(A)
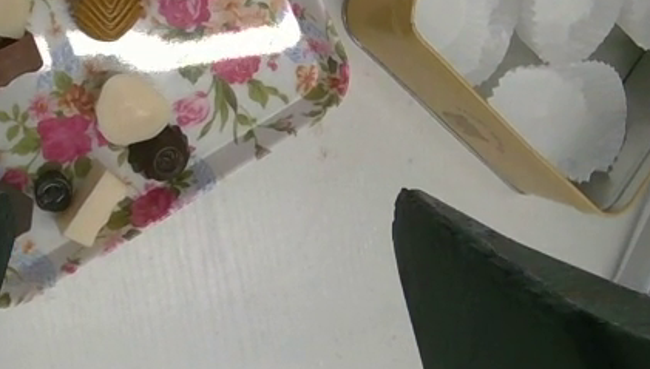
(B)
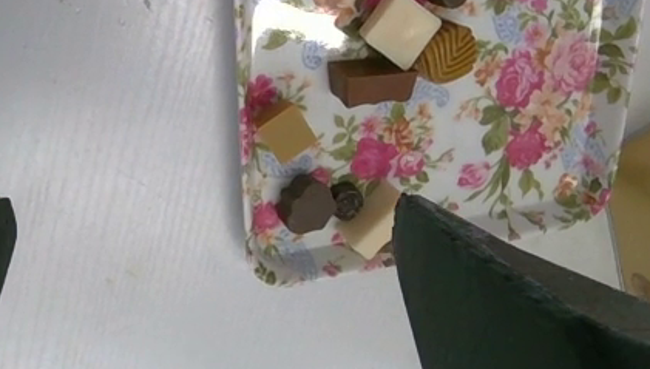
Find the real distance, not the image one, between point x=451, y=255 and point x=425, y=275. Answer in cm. 1.5cm
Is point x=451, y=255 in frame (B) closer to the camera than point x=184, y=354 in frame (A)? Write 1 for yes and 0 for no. 1
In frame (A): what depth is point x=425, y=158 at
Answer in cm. 39.1cm
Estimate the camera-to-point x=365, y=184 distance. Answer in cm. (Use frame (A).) 37.6cm
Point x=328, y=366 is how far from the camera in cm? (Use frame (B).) 39.3cm
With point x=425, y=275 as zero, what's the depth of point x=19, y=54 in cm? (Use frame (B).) 12.0cm
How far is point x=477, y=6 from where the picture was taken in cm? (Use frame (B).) 33.4cm
